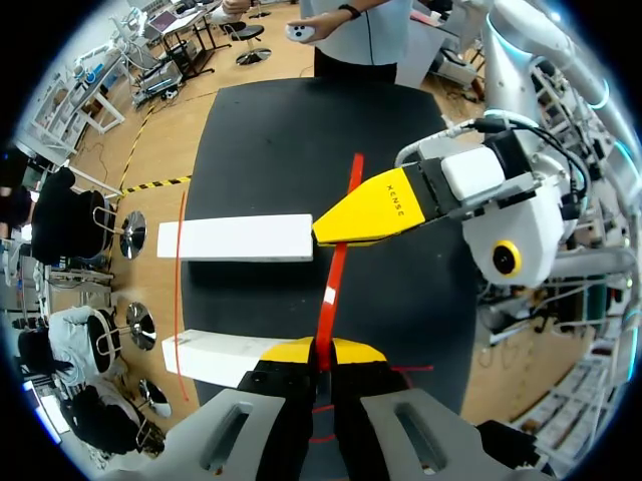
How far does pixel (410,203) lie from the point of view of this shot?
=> 8.4 centimetres.
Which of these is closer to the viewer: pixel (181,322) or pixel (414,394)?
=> Pixel (414,394).
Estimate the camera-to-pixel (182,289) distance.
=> 38.3 centimetres.
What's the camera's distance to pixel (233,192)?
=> 42.2 centimetres.
